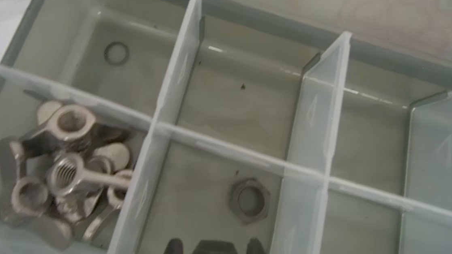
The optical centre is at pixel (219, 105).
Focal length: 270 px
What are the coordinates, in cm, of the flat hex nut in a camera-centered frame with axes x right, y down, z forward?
(2.0, 5.4, 16.0)

